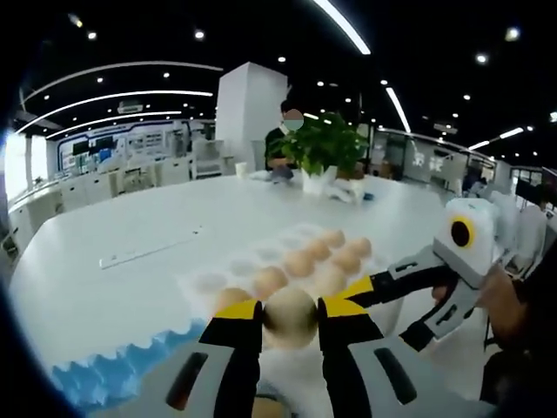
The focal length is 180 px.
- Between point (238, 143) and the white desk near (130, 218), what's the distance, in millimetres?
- Approximately 2836 mm.
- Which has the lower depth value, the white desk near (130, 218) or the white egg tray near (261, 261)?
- The white egg tray is the nearer one.
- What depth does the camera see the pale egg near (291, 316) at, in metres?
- 0.096 m or so.
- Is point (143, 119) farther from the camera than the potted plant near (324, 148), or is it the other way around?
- Point (143, 119) sits farther back.
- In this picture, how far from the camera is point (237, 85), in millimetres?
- About 2717 mm from the camera.
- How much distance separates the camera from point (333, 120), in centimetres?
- I'd estimate 58.4 cm.
